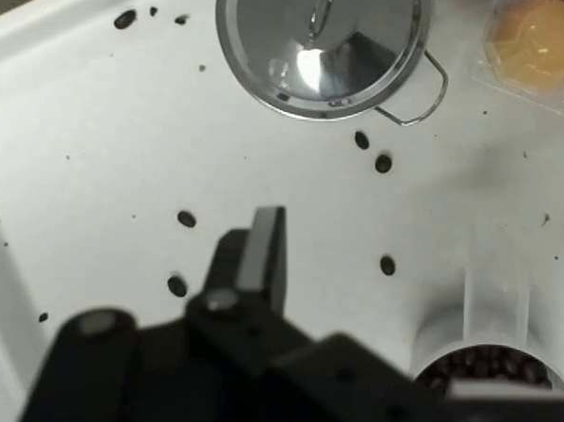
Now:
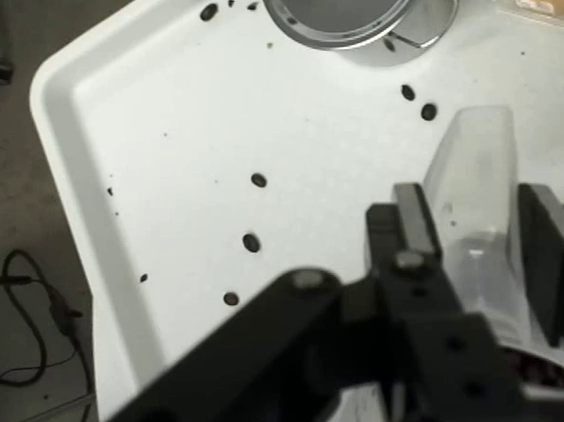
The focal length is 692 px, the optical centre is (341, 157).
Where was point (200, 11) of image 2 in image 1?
[114, 18]
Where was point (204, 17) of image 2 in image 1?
[118, 24]
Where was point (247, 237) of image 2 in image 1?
[173, 280]
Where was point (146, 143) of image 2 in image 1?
[43, 165]
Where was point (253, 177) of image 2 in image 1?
[179, 215]
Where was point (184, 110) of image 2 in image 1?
[93, 131]
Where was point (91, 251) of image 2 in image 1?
out of view
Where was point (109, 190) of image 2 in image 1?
out of view
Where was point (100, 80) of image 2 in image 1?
out of view
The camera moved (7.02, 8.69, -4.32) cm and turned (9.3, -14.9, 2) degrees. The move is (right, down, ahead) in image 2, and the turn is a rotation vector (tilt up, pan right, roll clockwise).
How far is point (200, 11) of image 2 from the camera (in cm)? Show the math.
In image 1: (114, 18)
Lens distortion: small
Without the rotation = (114, 18) rotated by (-9.3, 14.9, -2) degrees = (302, 141)
Disparity in y = 141 - 11 = 130 px
Pixels from centre = 141 - 157 = -16 px
Depth = (focal length × move down - pixels from centre × move ahead) / disparity = (692 × 8.69 - (-16) × (-4.32)) / 130 = (6013.48 - 69.12) / 130 = 5944.36 / 130 = 45.7 cm
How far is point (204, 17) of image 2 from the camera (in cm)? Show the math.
In image 1: (118, 24)
Lens distortion: small
Without the rotation = (118, 24) rotated by (-9.3, 14.9, -2) degrees = (305, 146)
Disparity in y = 146 - 17 = 129 px
Pixels from centre = 146 - 157 = -11 px
Depth = (focal length × move down - pixels from centre × move ahead) / disparity = (692 × 8.69 - (-11) × (-4.32)) / 129 = (6013.48 - 47.52) / 129 = 5965.96 / 129 = 46.2 cm
